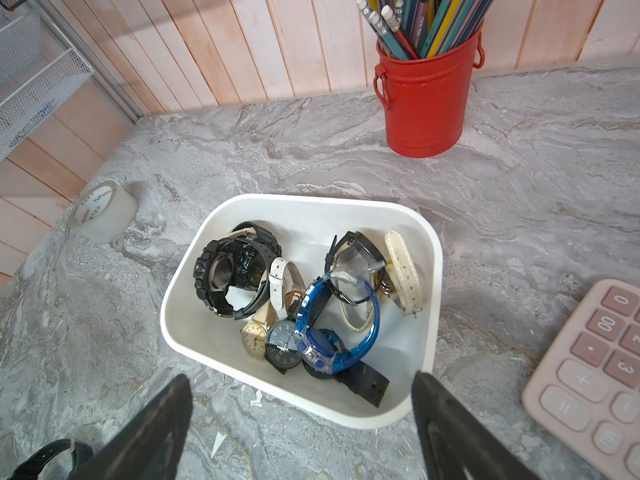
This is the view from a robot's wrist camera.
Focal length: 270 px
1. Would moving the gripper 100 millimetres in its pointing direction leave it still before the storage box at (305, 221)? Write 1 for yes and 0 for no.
1
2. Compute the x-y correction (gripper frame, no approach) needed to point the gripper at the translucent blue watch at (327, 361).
Right by 17 millimetres, down by 95 millimetres
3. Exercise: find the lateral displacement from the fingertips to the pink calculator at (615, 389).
Right by 201 millimetres
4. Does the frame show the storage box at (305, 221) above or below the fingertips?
Above
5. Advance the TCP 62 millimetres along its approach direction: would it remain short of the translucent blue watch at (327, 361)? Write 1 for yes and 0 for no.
1
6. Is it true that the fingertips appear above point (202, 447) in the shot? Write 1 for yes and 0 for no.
1
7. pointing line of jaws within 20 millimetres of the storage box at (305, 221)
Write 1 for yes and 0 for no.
0
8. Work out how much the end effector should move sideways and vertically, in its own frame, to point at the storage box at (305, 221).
Left by 1 millimetre, down by 31 millimetres
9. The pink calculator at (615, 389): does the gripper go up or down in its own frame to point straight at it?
Down
